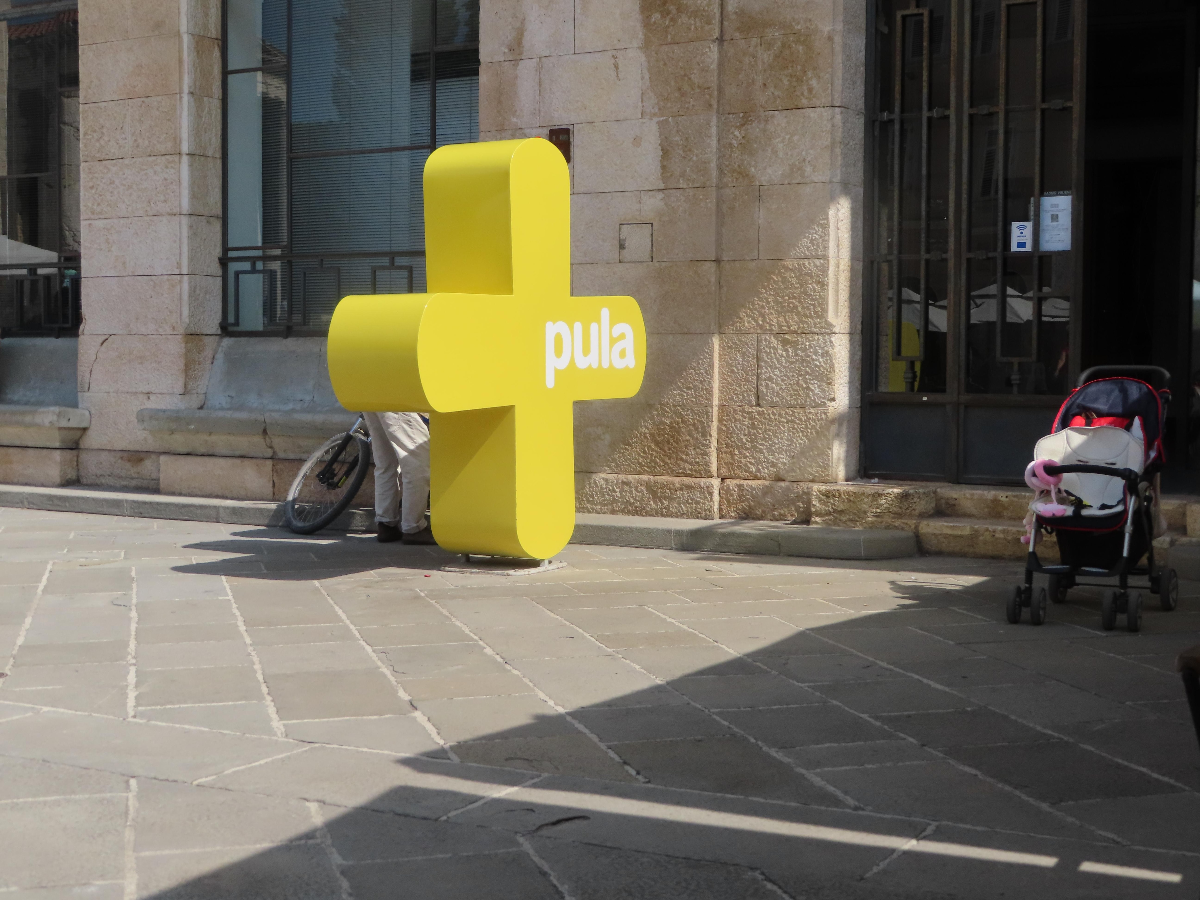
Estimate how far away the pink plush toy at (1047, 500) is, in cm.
663.7
